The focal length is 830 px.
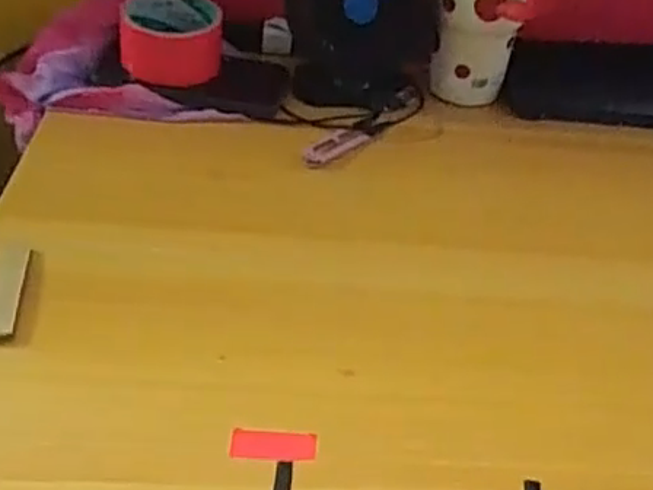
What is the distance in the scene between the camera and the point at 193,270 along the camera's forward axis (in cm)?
60.2

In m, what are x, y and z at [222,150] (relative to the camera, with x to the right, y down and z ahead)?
(-0.085, -0.077, 0.681)

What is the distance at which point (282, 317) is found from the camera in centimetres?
56.4

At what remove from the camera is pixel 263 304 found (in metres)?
0.574

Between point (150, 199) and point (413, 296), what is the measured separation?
0.726ft

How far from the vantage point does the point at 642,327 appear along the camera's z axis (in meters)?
0.539

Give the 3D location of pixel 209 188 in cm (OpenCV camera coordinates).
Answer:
(-9.2, -4.4, 66.0)

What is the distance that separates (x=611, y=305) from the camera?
1.817 feet

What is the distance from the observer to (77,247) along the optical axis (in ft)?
1.989

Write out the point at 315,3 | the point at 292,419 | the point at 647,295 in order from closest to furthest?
the point at 292,419 → the point at 647,295 → the point at 315,3

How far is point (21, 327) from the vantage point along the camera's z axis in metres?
0.542

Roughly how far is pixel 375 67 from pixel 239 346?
1.056ft

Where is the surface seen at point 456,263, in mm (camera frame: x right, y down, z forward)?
(94, 13, 601)

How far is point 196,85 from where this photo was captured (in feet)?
2.495

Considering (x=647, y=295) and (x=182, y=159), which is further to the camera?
(x=182, y=159)

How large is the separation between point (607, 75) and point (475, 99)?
124 millimetres

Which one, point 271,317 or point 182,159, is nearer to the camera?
point 271,317

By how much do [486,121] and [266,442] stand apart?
398mm

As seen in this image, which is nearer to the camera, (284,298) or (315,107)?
(284,298)

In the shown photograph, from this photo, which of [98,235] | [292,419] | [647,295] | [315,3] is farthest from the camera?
[315,3]

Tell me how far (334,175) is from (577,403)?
27.2 centimetres

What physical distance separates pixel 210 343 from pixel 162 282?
7.1 centimetres

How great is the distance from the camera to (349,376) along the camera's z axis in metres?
0.530
